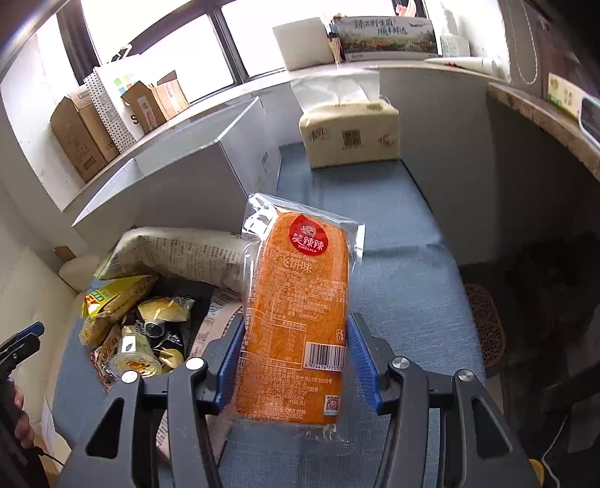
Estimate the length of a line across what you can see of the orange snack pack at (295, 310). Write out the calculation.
Physical size: about 5.3 cm
Edges: (244, 305), (346, 315)
Apparent size = sqrt((346 - 244)^2 + (315 - 305)^2) = 102 px
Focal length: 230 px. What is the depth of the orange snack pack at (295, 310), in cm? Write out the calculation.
Depth = focal length * physical size / apparent size = 230 * 5.3 / 102 = 12.0 cm
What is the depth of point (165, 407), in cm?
6.0
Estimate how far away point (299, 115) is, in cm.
36.3
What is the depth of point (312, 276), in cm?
12.3
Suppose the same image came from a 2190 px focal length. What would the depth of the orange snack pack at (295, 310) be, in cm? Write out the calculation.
Depth = focal length * physical size / apparent size = 2190 * 5.3 / 102 = 113.8 cm
